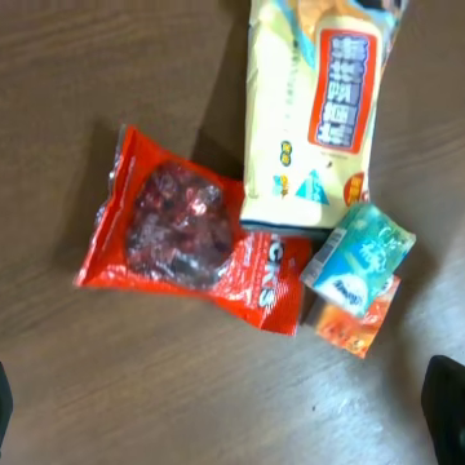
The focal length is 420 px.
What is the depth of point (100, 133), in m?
0.296
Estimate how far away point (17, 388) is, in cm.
28.8
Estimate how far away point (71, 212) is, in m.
0.293
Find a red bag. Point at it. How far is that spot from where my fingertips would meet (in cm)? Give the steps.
Where the fingertips would meet: pixel (215, 381), depth: about 9.5 cm
Red bag: pixel (191, 233), depth: about 29.1 cm
Ahead = object depth - fingertip depth = 29.1 - 9.5 = 19.6 cm
Right of the fingertips: about -1.8 cm
Down from the fingertips: about -3.4 cm
Distance = sqrt(ahead^2 + right^2 + down^2) = sqrt(19.6^2 + (-1.8)^2 + (-3.4)^2) = 20.0 cm
